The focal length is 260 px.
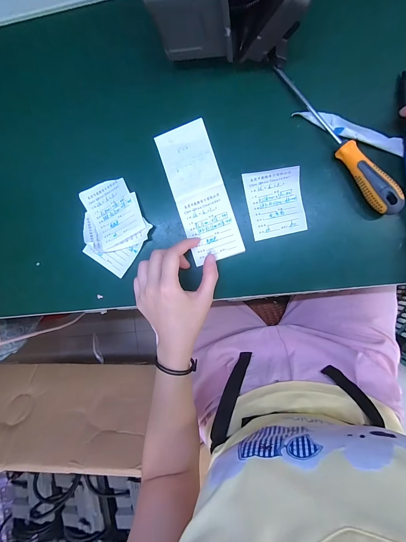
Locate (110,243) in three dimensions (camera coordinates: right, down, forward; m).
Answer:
(-0.122, -0.037, 0.345)

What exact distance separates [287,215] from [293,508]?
276 mm

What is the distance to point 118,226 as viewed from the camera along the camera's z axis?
0.346m

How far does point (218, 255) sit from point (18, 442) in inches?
25.32

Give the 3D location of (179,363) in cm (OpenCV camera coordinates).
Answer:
(-2.8, 11.2, 31.9)

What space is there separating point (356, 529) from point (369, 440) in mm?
78

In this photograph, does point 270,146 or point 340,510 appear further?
point 270,146

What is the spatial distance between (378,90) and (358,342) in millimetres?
364

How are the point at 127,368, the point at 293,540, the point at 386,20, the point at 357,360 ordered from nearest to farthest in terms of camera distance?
the point at 293,540 → the point at 386,20 → the point at 357,360 → the point at 127,368

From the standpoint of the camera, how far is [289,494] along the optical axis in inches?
7.69

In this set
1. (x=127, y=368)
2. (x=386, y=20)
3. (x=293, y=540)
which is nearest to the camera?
(x=293, y=540)

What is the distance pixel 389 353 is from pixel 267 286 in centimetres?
28.5

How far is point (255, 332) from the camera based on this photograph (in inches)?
18.39

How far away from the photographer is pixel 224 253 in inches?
12.93

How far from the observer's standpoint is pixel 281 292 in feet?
1.089

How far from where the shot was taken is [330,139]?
30.7cm

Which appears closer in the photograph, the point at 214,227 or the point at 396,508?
the point at 396,508

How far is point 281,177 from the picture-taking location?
31.2 cm

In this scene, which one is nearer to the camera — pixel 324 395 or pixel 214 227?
pixel 214 227

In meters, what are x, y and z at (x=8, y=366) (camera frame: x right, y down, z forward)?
(-0.499, 0.246, 0.672)

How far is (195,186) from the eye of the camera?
1.082ft

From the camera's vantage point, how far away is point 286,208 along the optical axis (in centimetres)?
32.2

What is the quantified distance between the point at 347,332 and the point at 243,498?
340 mm
